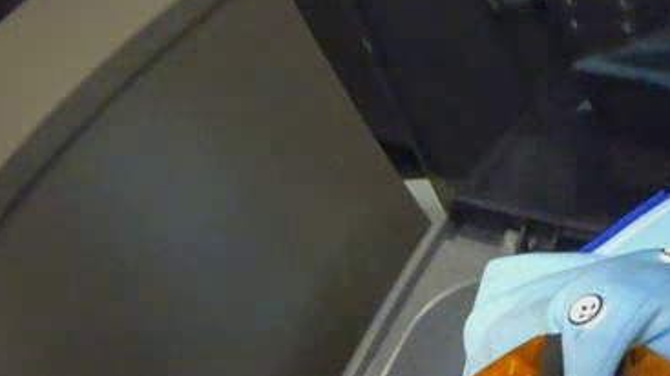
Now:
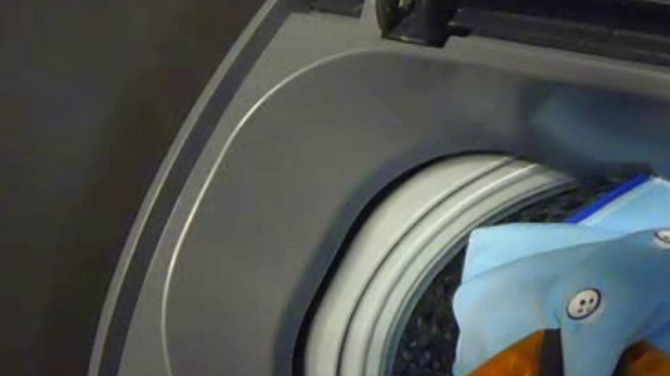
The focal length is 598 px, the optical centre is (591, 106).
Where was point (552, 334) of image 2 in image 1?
on the gripper
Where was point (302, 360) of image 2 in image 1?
out of view
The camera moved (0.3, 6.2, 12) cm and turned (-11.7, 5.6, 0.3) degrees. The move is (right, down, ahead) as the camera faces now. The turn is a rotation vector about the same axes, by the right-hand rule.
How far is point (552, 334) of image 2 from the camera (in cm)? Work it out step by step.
Match in image 1: it moves with the camera, so can't triangulate
Depth ≈ 13.2 cm
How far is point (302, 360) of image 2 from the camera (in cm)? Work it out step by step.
Match in image 1: out of view, so can't triangulate
Depth ≈ 21.3 cm
